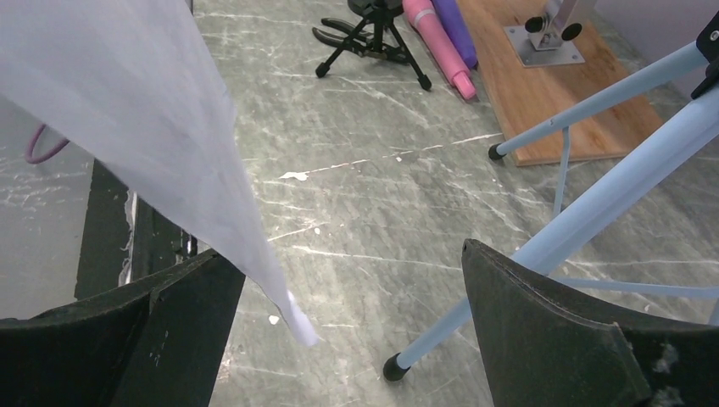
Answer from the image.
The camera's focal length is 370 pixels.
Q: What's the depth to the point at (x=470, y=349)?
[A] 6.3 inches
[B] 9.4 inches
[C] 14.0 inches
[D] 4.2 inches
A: [C] 14.0 inches
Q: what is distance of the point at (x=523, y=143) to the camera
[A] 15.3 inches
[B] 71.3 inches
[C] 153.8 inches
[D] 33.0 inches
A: [A] 15.3 inches
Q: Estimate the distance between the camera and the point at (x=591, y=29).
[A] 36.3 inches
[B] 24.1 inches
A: [B] 24.1 inches
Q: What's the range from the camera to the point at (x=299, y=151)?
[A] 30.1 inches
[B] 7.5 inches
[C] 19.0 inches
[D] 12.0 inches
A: [C] 19.0 inches
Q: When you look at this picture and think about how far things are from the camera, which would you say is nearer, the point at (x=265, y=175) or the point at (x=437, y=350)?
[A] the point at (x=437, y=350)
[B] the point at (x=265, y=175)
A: [A] the point at (x=437, y=350)
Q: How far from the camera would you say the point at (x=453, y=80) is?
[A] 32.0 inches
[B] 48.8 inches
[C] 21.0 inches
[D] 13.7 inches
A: [C] 21.0 inches
